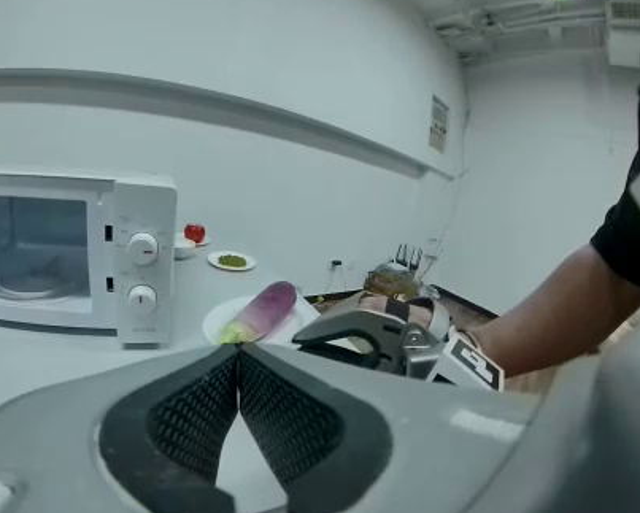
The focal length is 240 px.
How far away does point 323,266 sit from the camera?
2.161m

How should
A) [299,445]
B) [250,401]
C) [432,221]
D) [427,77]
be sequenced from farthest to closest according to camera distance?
[432,221], [427,77], [250,401], [299,445]

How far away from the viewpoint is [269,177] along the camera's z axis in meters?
1.530

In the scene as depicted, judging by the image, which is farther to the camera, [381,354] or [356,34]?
[356,34]

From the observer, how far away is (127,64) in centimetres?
67.9

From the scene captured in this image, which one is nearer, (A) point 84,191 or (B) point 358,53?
(A) point 84,191

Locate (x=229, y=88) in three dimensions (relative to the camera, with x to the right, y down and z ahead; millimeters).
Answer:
(-441, -923, 1051)

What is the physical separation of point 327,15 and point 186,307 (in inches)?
78.90

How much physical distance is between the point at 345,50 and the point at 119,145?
1.672 metres

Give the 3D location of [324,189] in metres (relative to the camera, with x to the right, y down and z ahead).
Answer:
(0.050, -0.516, 1.868)

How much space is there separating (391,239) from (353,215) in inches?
27.85

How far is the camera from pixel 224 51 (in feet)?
3.137

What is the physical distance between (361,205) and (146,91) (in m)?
1.871

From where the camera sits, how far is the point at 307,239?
76.11 inches

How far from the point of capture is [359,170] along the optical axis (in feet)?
6.680

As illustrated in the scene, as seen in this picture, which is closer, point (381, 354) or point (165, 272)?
point (381, 354)

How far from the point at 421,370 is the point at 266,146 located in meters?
1.539

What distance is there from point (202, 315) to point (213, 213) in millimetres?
1101

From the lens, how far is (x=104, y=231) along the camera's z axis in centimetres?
23.1

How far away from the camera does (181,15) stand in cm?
73.4

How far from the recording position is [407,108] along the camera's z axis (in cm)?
202.4

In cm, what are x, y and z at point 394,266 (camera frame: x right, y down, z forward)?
(79.3, 10.7, 265.9)

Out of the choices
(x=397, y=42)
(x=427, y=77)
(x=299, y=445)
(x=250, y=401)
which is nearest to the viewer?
(x=299, y=445)
